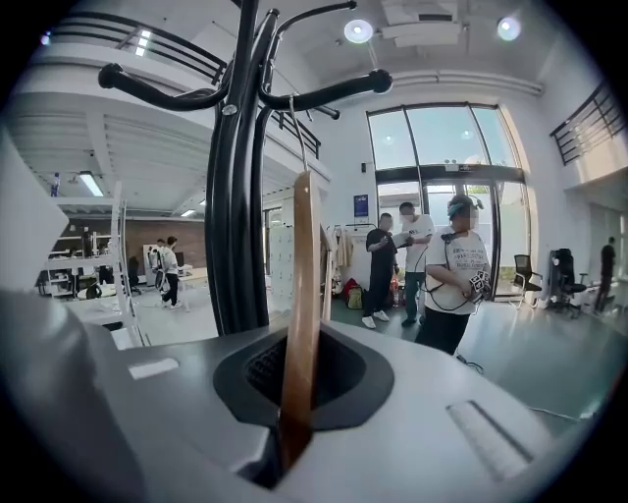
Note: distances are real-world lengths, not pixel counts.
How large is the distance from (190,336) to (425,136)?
18.876ft

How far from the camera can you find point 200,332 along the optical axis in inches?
73.84

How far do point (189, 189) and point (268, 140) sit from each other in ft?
8.723

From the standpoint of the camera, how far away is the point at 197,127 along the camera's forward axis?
0.958 m

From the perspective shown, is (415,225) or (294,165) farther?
(294,165)

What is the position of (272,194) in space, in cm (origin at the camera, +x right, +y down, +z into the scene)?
(-112.2, -146.4, 389.0)

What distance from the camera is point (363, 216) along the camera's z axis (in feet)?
9.429

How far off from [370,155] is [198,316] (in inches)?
191.17

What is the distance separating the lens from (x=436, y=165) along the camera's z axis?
2237 millimetres

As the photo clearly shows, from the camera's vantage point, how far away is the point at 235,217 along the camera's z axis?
0.127m

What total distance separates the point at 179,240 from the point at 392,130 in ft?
24.043

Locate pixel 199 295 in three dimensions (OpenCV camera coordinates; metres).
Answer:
(-3.143, 1.336, 3.431)

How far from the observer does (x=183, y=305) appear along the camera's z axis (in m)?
2.740

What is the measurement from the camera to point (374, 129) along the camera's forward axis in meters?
2.808

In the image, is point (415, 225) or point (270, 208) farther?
point (270, 208)

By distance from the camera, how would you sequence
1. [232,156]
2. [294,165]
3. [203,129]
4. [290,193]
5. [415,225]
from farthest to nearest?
[290,193]
[294,165]
[415,225]
[203,129]
[232,156]

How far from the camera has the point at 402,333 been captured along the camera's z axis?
1.649 meters

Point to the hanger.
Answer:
(299, 295)
